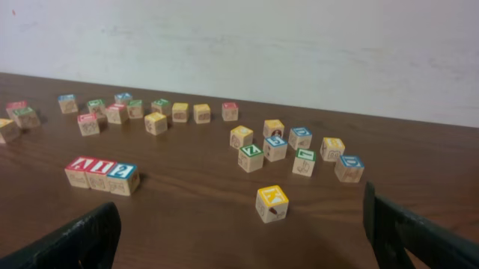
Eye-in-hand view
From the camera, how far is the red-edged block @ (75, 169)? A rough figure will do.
32cm
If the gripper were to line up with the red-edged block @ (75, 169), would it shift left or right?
left
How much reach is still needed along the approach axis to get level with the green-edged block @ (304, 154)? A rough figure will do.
26cm
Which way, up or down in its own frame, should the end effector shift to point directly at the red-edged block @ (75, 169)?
down
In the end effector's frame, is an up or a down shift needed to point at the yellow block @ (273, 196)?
down
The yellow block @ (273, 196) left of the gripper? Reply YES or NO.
NO
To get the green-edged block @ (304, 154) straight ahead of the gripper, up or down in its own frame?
down
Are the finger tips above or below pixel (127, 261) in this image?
above
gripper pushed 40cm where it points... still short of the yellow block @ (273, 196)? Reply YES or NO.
NO
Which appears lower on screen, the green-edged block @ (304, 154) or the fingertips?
the fingertips
